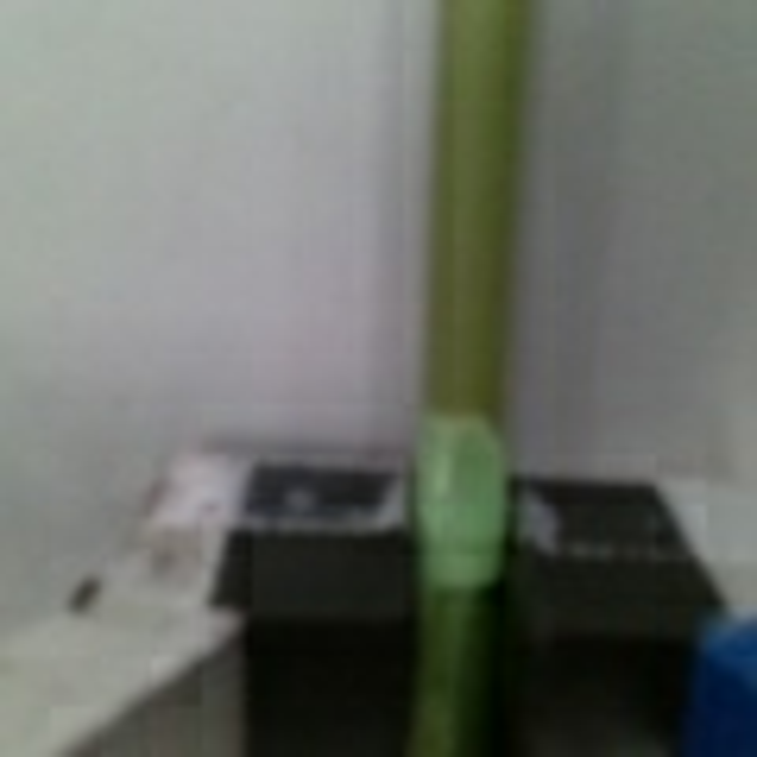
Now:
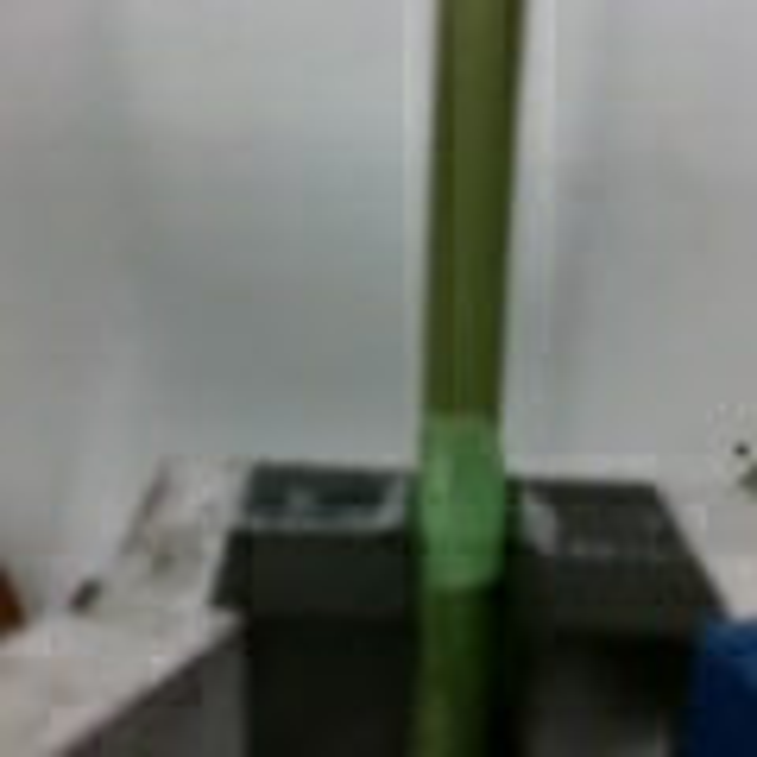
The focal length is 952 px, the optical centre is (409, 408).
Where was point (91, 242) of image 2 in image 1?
out of view
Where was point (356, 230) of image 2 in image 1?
out of view
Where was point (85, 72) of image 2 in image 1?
out of view
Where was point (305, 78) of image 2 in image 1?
out of view
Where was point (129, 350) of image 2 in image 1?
out of view
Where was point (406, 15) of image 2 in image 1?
out of view
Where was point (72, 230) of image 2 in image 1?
out of view
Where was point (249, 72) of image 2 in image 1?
out of view
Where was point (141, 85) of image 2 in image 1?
out of view
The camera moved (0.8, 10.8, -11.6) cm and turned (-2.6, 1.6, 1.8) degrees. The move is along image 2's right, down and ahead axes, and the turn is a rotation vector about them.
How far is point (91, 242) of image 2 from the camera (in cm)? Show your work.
In image 1: out of view, so can't triangulate
Depth ≈ 20.2 cm
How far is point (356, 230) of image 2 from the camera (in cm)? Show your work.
In image 1: out of view, so can't triangulate
Depth ≈ 20.2 cm
